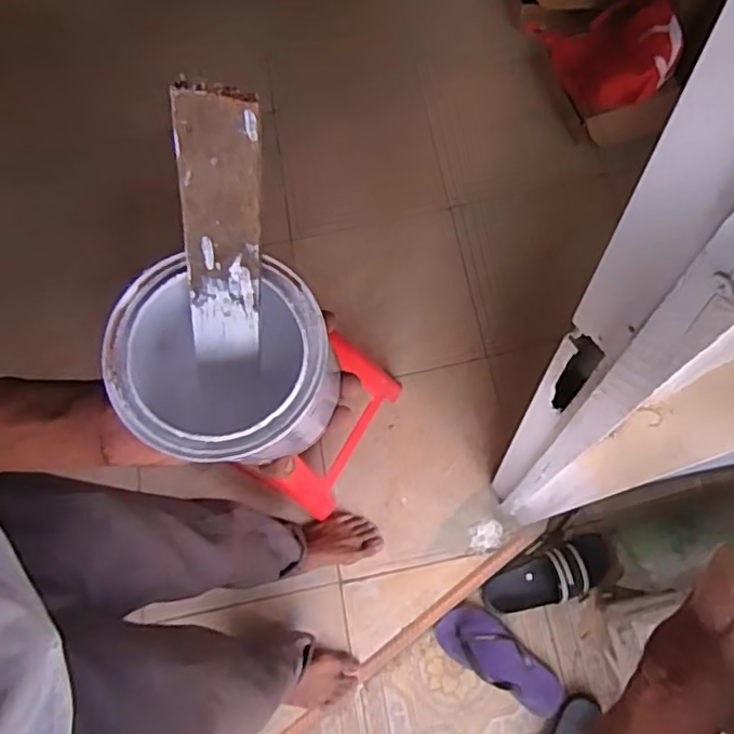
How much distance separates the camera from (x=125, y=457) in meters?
0.423

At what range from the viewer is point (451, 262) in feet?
5.075

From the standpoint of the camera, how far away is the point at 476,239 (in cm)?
154.2

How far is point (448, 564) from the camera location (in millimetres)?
1292

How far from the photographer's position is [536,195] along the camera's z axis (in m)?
1.511

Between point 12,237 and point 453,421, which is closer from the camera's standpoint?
point 453,421

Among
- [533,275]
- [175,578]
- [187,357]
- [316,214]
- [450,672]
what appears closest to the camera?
[187,357]

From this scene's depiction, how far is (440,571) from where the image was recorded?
1.290m

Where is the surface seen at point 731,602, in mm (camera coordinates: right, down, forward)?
(78, 50, 130)

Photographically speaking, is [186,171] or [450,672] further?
[450,672]

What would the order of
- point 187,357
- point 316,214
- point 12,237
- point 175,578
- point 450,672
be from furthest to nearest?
point 12,237
point 316,214
point 450,672
point 175,578
point 187,357

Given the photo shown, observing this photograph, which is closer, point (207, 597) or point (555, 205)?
point (207, 597)

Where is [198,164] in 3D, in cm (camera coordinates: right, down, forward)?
(-7.0, -8.6, 27.0)

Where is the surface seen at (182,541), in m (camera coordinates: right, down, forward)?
(-0.220, 0.208, 0.807)

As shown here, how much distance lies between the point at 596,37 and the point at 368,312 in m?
0.889

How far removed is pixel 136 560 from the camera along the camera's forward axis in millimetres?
752

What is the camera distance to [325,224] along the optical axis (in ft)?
5.384

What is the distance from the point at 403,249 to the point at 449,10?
897 mm

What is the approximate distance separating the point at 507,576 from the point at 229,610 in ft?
1.848

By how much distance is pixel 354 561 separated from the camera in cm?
131.3

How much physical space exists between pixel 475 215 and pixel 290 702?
1.141 metres

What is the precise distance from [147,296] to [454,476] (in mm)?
1091

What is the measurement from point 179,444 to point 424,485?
1078 millimetres
